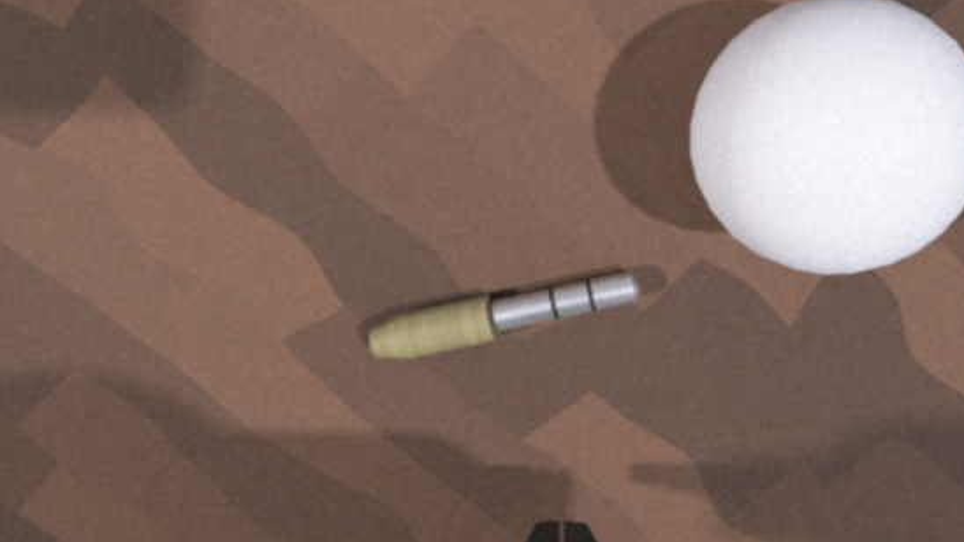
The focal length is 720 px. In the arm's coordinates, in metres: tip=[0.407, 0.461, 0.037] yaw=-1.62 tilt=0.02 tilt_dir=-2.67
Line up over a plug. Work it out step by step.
Plug: at (495, 315)
Going straight down, the gripper lands at: (561, 463)
Gap right in the picture: about -0.014 m
Gap up in the picture: about 0.038 m
Picture right, in the arm's axes = (cos(yaw), sin(yaw)) = (cos(-1.62), sin(-1.62)) = (-0.049, -0.999)
Picture up, in the arm's axes = (-sin(yaw), cos(yaw)) = (0.999, -0.049)
Move = gap right * picture right + gap up * picture up = -0.014 * (-0.049, -0.999) + 0.038 * (0.999, -0.049) = (0.039, 0.012) m
Goal = tip + move = (0.407, 0.461) + (0.039, 0.012) = (0.446, 0.473) m
Length of the move = sqrt(0.039^2 + 0.012^2) = 0.041 m
Lined up already (within 0.02 m)? 0.041 >= 0.02, so no
